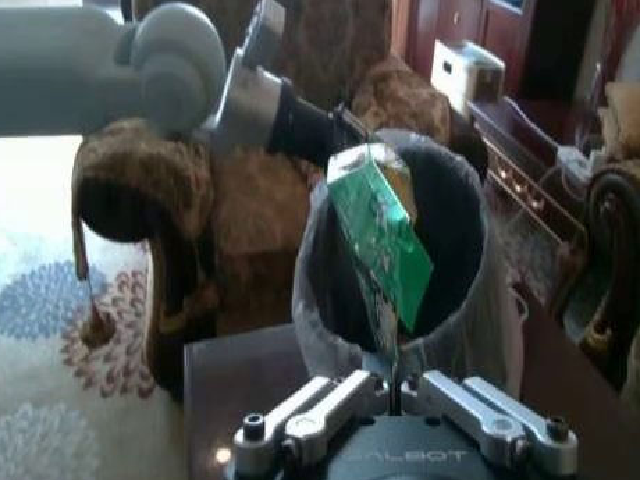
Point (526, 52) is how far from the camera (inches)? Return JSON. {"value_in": 93.0}
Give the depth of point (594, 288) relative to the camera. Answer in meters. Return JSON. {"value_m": 1.533}
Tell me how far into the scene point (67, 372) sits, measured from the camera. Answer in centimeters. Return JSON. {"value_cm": 163.0}
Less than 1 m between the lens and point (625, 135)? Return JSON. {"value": false}
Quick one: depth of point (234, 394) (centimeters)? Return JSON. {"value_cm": 87.8}
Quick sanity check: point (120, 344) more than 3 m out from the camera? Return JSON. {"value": false}
